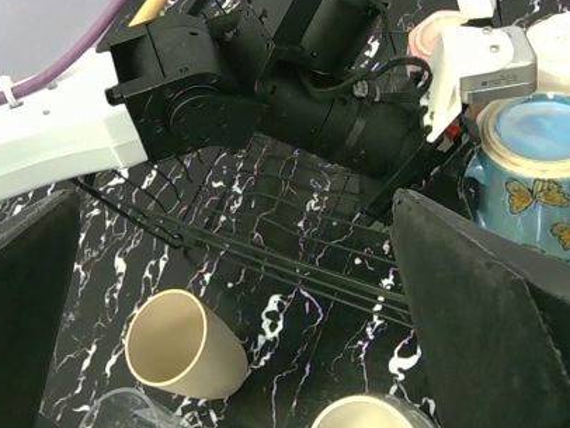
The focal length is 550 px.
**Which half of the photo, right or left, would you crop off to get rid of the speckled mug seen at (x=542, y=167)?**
Right.

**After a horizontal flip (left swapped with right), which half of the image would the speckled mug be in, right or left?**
Left.

